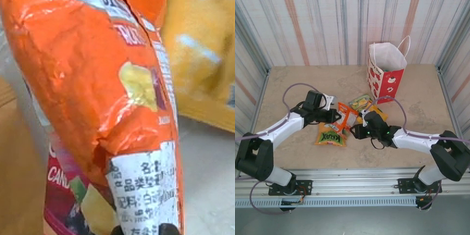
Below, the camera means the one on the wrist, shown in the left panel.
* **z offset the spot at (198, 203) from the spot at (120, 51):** 17.1 cm
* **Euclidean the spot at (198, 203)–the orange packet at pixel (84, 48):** 19.6 cm
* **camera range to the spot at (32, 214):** 19.3 cm
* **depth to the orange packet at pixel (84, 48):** 7.8 cm
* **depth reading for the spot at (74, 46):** 7.7 cm
